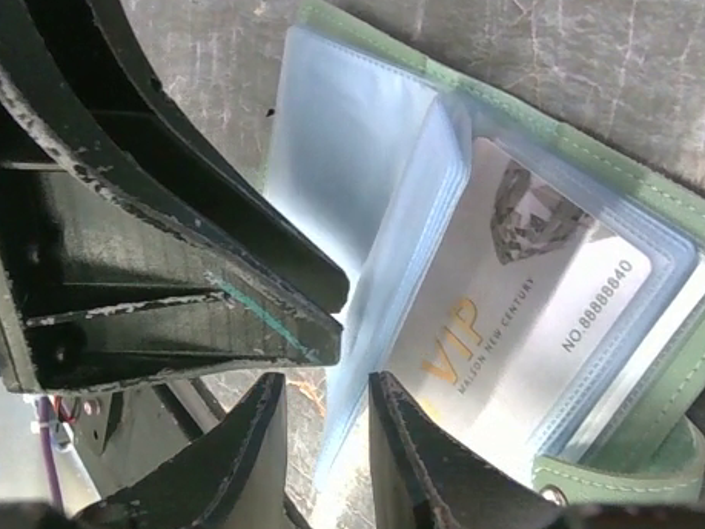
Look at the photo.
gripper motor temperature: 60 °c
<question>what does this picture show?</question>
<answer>a robot gripper's dark fingers at the clear sleeves of an open green card holder on a grey surface.</answer>
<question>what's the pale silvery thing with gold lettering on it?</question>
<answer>a vip card</answer>
<question>So is the whitish-grey VIP card at <522, 322> further from the camera than 20 centimetres, would you say? (Y/N)</question>
<answer>N.</answer>
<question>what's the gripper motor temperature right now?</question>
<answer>60 °c</answer>
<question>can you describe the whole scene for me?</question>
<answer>a green card holder with stitched edges lies open on a grey, marbled surface, with clear plastic sleeves inside and a silvery card in one of them. dark gripper fingers reach in from the bottom edge, close to one of the sleeves. a big, scuffed dark piece of hardware fills much of the left side.</answer>
